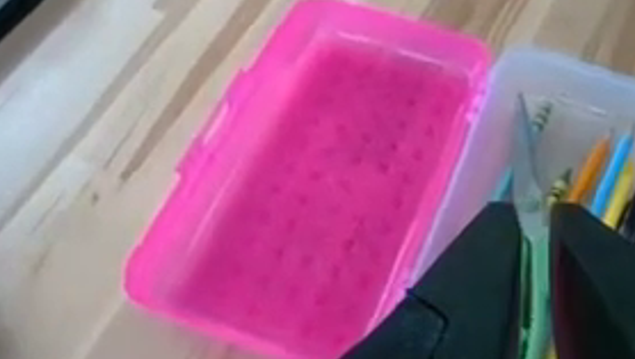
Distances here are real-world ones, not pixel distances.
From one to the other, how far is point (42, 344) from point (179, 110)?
0.502ft

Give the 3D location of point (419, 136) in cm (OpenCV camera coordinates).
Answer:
(6.4, -2.7, 45.7)

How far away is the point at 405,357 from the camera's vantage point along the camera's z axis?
0.211 feet

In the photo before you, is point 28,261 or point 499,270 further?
point 28,261

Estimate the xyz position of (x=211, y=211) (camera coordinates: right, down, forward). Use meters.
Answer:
(-0.057, 0.017, 0.442)

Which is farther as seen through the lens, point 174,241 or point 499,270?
point 174,241

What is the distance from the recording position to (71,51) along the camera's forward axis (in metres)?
0.524

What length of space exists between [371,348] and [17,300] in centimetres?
41.0

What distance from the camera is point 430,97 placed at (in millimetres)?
470

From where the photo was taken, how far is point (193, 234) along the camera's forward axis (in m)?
0.434

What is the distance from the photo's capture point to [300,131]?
1.536 ft

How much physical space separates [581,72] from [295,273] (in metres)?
0.205

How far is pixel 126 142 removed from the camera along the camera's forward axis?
0.483 metres

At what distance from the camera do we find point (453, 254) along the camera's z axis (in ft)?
0.280

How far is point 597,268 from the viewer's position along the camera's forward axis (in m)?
0.080

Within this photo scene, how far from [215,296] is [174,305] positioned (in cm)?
2.1

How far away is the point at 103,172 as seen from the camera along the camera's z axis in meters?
0.474

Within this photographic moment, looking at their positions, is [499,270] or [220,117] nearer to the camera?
[499,270]

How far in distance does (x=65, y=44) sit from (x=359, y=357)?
0.504 meters

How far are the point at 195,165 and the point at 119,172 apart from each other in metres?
0.054

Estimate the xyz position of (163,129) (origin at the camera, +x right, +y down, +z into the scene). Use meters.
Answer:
(-0.092, -0.032, 0.486)
